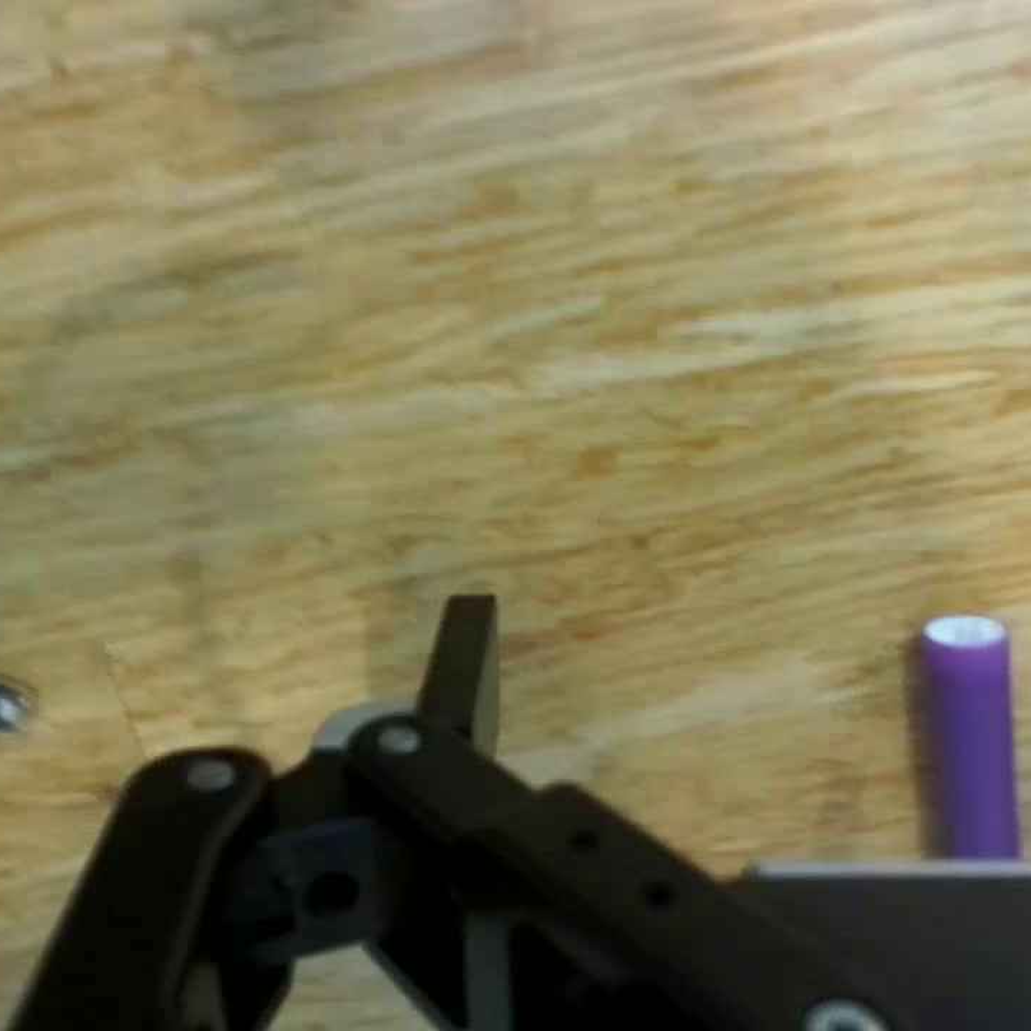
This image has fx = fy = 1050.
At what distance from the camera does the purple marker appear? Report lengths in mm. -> 227 mm
